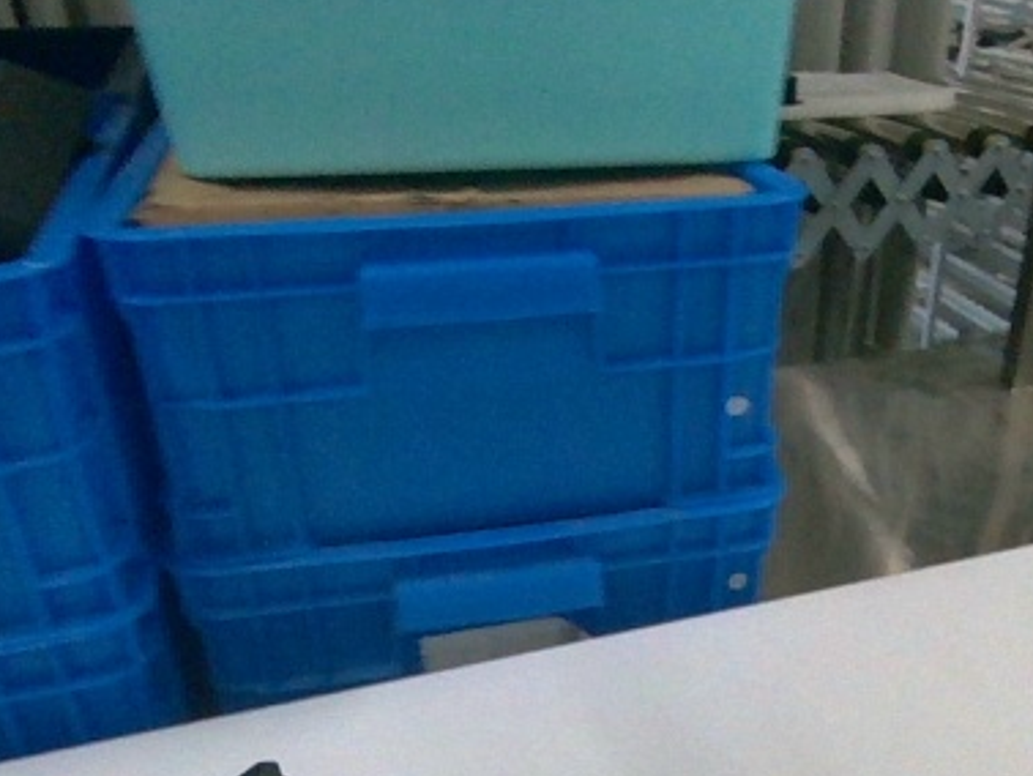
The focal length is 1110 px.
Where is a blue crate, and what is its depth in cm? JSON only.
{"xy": [400, 378], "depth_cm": 50.7}
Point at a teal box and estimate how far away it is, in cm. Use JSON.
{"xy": [307, 53], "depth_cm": 50.4}
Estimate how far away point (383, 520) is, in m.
0.540
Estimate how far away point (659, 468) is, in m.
0.579
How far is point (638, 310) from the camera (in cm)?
52.6
